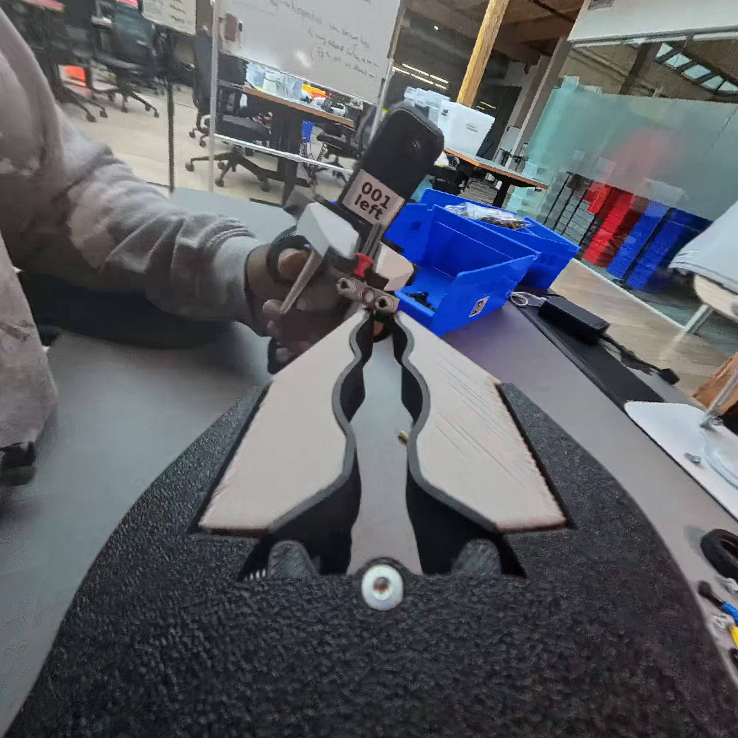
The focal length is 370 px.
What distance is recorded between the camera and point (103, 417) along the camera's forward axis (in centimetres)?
25.4

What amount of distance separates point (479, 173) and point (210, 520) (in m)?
3.820

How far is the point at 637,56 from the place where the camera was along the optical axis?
3.985 m

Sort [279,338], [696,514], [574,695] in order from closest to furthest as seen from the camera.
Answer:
[574,695] → [279,338] → [696,514]

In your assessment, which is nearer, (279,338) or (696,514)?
(279,338)

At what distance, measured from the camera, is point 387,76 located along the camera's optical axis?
2.092 m

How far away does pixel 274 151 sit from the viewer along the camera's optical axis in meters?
2.278

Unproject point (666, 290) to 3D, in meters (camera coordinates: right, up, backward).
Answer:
(3.673, 0.976, -4.322)

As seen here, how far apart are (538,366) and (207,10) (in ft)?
8.356

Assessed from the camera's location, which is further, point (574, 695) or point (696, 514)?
point (696, 514)

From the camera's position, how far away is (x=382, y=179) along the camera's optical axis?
0.851ft

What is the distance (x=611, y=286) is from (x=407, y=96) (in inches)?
136.40

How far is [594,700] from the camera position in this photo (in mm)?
43

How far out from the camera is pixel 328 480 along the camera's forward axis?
0.238 ft

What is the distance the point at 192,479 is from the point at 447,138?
16.150ft

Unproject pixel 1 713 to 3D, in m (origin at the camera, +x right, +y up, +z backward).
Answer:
(-0.132, -0.124, -0.147)

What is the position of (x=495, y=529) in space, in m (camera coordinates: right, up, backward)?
(0.022, -0.027, -0.064)

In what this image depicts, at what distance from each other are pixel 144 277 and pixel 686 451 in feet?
1.880

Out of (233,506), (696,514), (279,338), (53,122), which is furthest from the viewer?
(696,514)

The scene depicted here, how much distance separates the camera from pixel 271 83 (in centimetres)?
244.5

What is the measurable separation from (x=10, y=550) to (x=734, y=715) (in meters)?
0.257

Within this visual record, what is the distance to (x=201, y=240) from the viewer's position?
11.26 inches

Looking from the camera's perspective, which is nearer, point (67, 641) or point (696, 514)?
point (67, 641)
